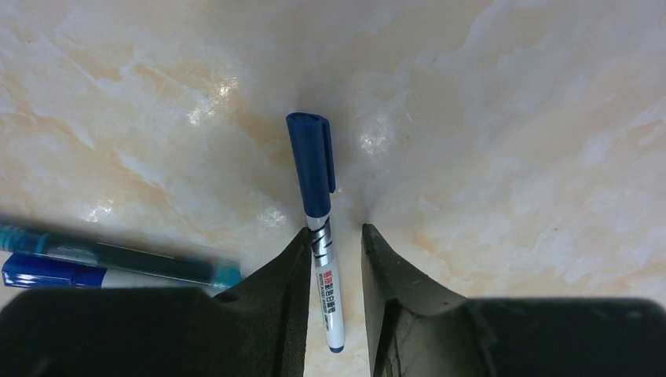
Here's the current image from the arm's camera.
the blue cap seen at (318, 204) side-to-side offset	Left 0.8 centimetres
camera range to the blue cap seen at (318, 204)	13.5 centimetres
